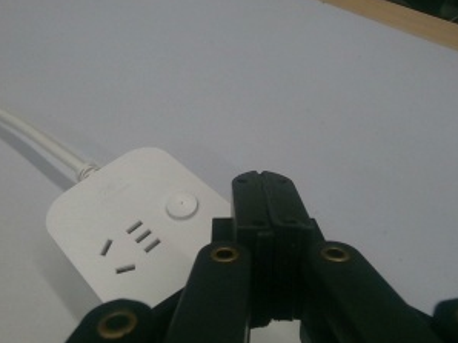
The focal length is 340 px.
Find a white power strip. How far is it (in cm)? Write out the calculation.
Pixel: (128, 222)
Edges: (81, 272), (199, 180)
Apparent span = √((199 − 81)² + (272 − 180)²) = 150 px
Actual span ≈ 6.5 cm
Depth = focal length × actual span ÷ apparent span = 340 × 6.5 ÷ 150 = 14.7 cm
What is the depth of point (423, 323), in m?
0.05
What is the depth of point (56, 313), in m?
0.15
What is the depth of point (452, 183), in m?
0.20
